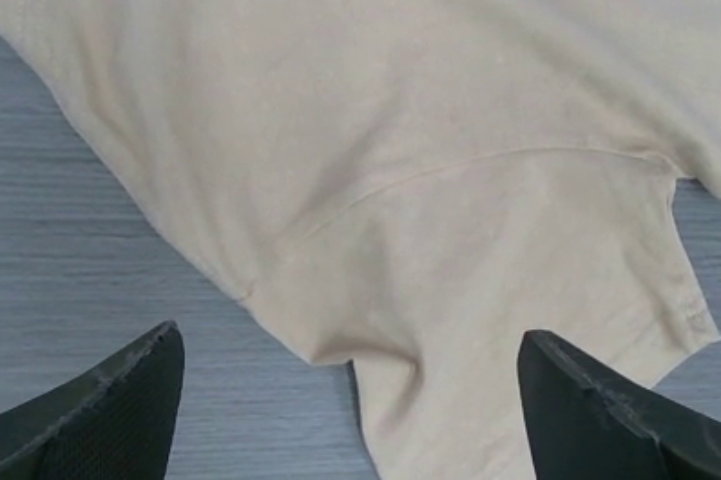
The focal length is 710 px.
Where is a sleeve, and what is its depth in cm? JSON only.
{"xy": [421, 288], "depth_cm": 32.2}
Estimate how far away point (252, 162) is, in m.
0.304
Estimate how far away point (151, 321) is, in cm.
30.3
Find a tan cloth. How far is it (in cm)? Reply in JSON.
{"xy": [404, 71], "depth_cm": 31.2}
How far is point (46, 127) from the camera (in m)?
0.288
